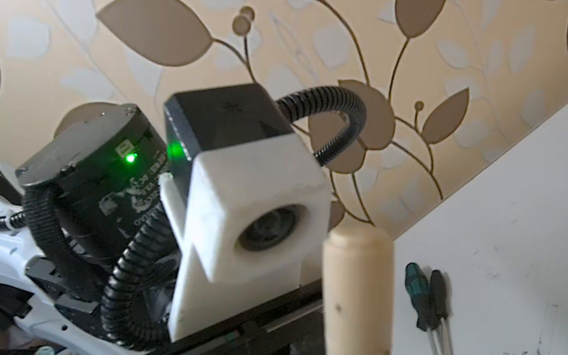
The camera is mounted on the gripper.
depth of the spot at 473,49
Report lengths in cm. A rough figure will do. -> Approx. 65cm.
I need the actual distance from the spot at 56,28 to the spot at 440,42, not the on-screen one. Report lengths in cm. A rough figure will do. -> Approx. 58cm.
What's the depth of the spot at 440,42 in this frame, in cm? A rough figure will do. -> Approx. 64cm.
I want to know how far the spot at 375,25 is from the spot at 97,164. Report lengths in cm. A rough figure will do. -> Approx. 55cm.
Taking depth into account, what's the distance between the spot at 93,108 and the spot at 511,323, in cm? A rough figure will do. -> Approx. 65cm.
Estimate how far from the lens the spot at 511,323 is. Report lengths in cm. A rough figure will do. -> Approx. 40cm.
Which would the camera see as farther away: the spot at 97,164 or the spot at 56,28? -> The spot at 56,28.
